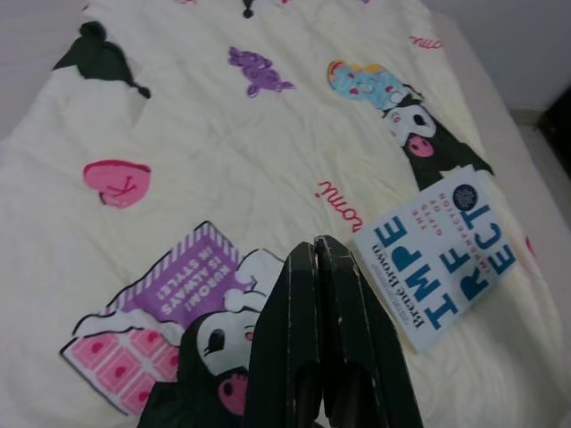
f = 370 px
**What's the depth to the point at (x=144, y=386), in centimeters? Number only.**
30.0

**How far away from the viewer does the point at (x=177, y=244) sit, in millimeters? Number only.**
358

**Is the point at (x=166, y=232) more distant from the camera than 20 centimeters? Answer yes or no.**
yes

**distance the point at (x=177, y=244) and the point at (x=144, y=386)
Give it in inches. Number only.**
5.0

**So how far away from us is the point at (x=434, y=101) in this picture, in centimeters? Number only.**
59.5

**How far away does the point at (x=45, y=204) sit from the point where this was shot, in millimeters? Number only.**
345

